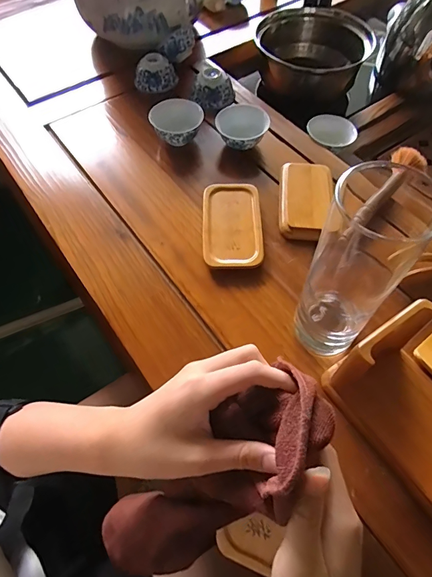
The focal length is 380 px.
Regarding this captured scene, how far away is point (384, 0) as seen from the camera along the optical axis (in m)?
0.750

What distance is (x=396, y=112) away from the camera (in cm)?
56.4

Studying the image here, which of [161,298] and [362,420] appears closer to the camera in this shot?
[362,420]

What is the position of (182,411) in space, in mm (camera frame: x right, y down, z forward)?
(-21, 77, 241)

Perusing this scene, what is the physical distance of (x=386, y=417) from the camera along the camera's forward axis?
300mm

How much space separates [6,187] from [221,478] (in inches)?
63.45

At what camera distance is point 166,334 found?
0.344m

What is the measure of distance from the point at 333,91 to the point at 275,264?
0.342 m

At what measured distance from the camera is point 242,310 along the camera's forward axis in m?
0.357

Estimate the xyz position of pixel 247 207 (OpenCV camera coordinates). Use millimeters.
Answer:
(34, -87, 409)

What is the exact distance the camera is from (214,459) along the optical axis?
0.777 feet

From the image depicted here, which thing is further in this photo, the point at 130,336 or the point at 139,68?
the point at 139,68

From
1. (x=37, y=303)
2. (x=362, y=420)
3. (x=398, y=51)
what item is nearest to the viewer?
(x=362, y=420)

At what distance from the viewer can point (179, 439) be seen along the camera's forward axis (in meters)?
0.241

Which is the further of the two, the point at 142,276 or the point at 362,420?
the point at 142,276

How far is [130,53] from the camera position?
570mm

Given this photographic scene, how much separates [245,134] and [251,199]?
9.2 cm

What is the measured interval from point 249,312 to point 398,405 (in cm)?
14.3

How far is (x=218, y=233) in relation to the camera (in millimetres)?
390

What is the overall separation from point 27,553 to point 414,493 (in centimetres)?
35.7

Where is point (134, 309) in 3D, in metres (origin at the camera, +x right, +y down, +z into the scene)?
(-0.075, 0.019, 0.354)

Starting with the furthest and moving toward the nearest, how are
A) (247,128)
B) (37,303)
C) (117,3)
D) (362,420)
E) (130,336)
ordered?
(37,303)
(117,3)
(247,128)
(130,336)
(362,420)

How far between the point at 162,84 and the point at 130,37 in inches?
3.90
